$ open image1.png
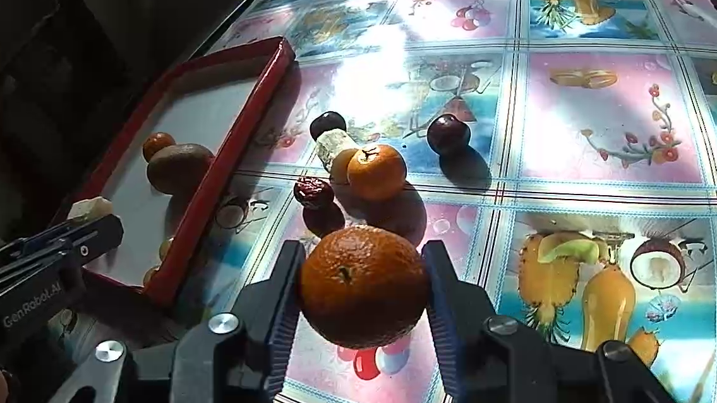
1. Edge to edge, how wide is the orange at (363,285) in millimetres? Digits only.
36
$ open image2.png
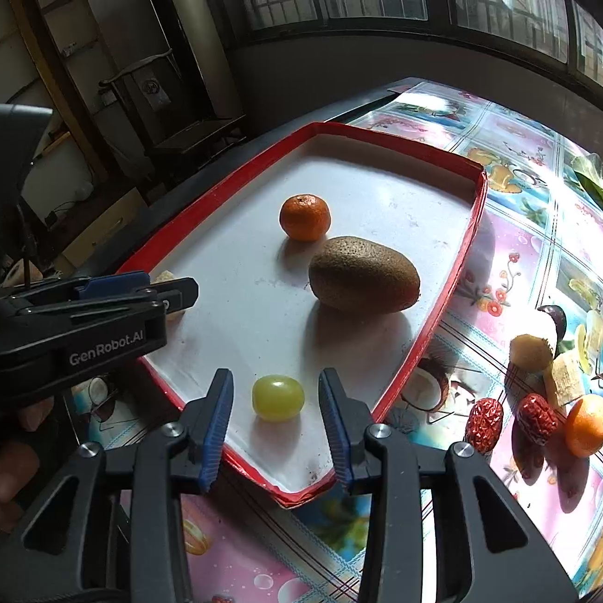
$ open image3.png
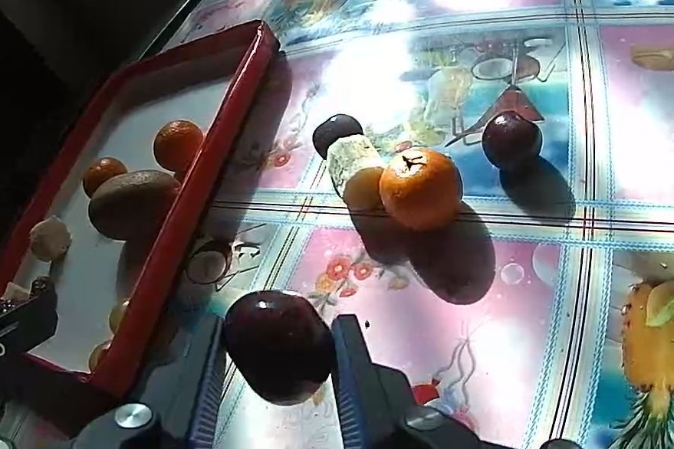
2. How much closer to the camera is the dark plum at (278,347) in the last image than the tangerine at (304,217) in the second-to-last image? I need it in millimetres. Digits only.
75
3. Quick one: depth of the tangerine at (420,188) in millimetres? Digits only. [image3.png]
181
